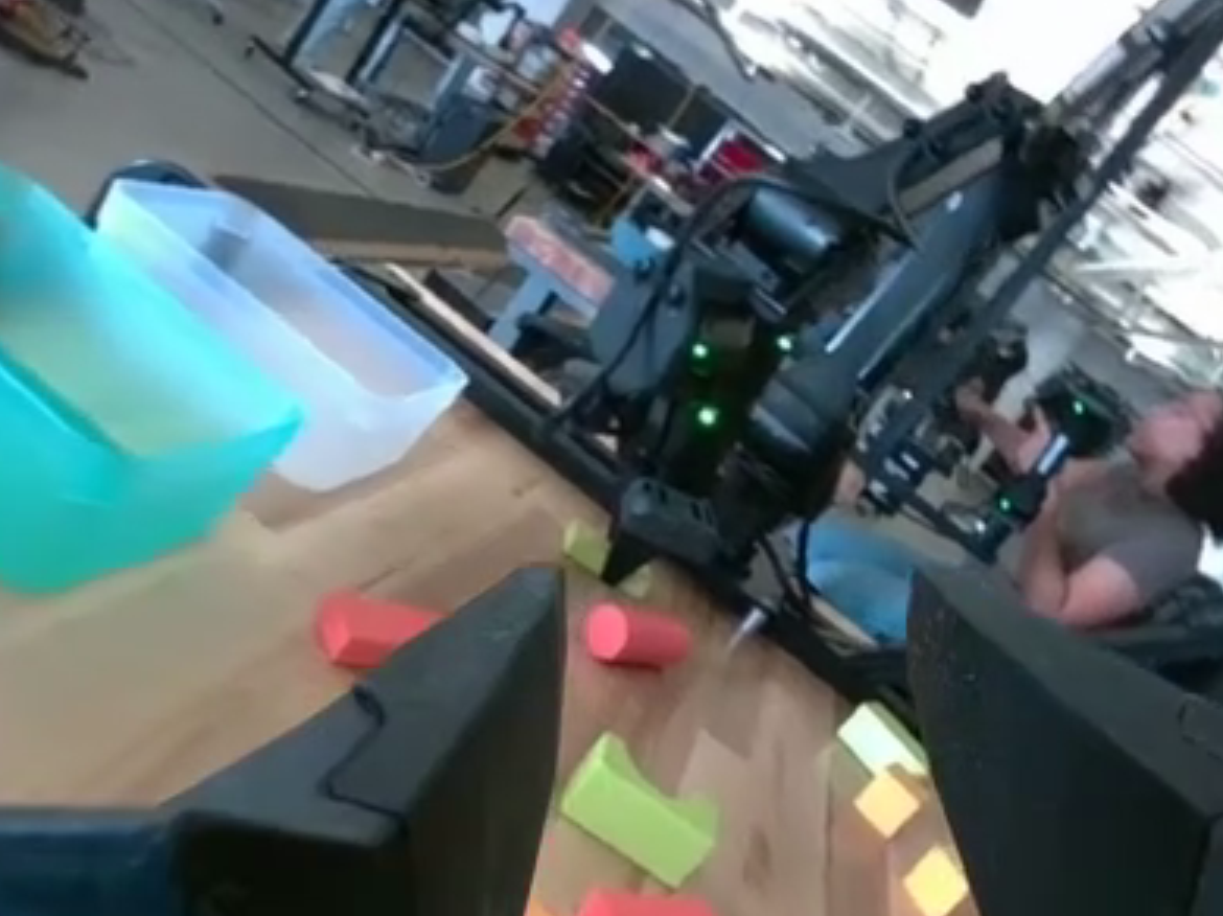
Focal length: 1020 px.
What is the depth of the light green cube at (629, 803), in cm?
42.2
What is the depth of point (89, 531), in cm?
33.4
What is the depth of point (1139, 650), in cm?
74.6
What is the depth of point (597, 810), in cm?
42.5
